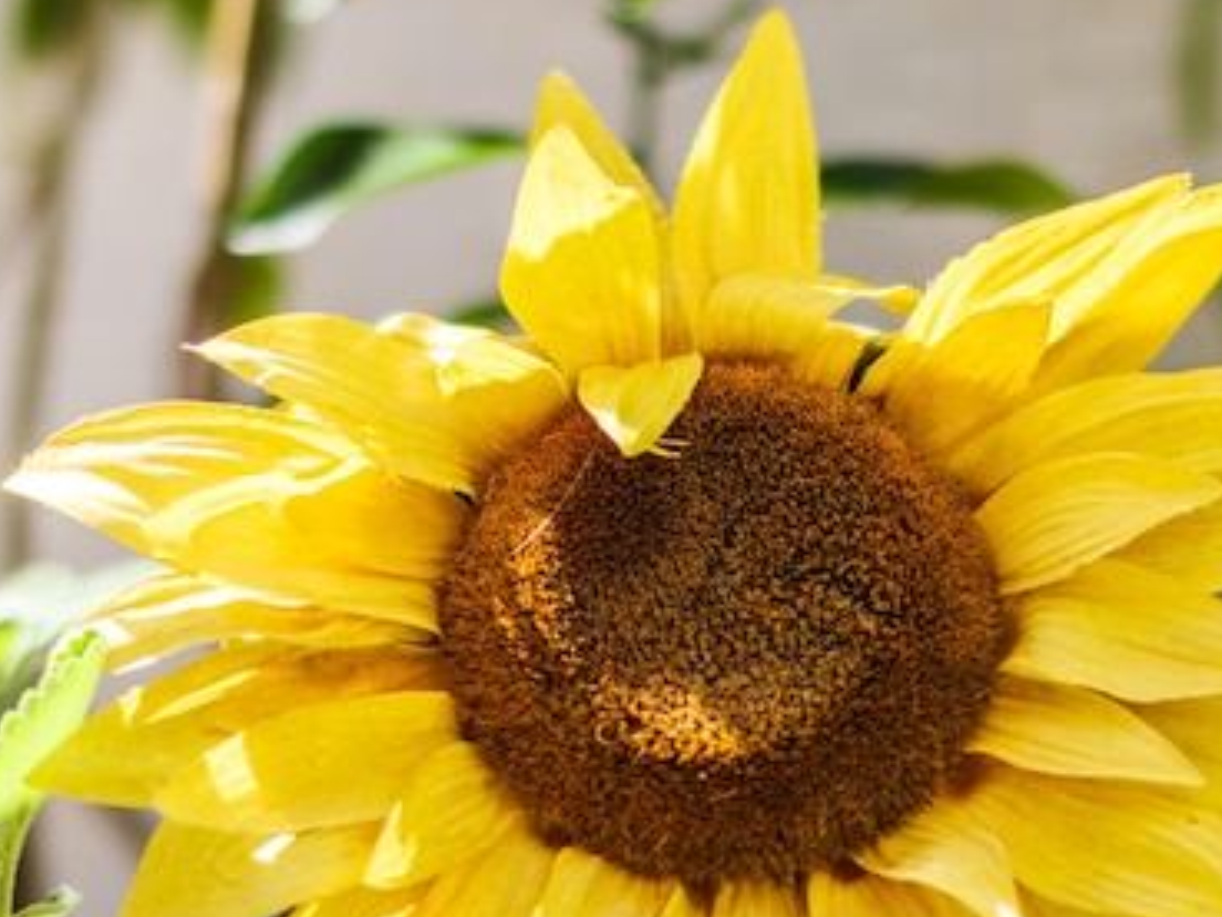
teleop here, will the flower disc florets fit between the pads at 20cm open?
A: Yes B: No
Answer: A
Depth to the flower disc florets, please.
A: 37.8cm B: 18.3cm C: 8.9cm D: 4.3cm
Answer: A
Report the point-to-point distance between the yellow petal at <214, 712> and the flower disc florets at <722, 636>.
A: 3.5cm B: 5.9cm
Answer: B
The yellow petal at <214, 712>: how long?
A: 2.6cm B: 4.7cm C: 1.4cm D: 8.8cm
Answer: B
